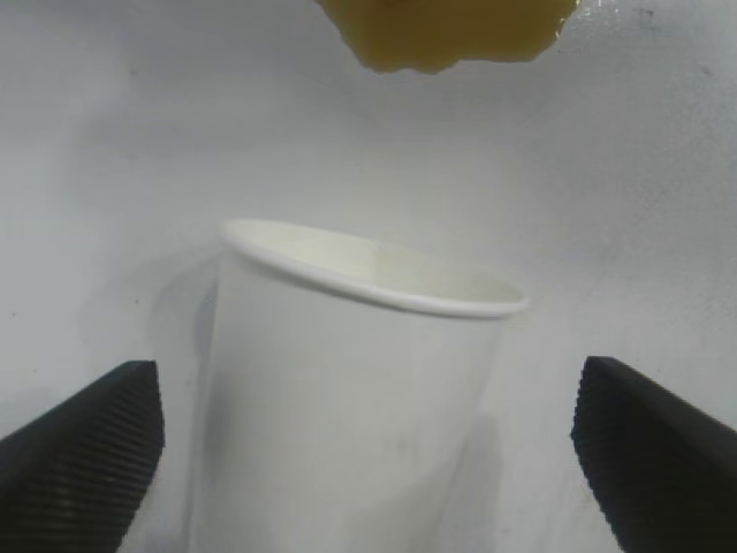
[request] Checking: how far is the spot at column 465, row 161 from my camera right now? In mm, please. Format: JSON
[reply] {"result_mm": 172}
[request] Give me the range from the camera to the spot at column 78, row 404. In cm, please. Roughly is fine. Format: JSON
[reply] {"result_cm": 10}
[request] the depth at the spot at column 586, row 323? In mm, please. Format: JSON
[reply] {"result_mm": 170}
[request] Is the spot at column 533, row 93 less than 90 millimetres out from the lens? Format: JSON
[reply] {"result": false}
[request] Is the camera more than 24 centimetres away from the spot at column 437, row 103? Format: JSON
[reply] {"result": false}
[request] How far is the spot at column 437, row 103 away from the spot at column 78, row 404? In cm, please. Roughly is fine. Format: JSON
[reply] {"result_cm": 12}
